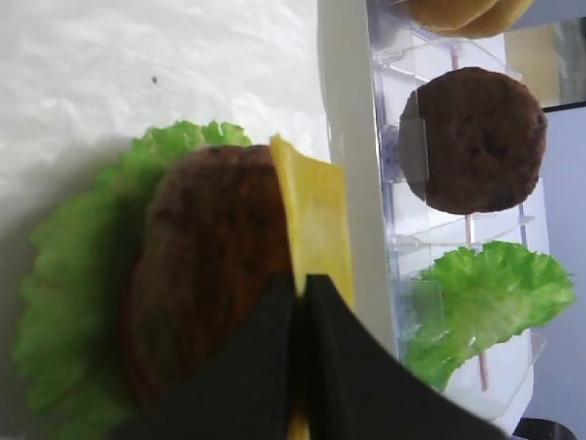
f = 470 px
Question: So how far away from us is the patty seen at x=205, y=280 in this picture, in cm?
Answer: Roughly 12.9 centimetres

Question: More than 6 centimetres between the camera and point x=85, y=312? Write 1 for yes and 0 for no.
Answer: 1

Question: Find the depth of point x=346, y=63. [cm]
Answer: Roughly 25.0 centimetres

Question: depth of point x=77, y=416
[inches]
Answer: Roughly 4.9 inches

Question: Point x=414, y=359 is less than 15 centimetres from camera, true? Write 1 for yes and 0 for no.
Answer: 0

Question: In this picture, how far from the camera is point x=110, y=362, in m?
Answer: Roughly 0.131 metres

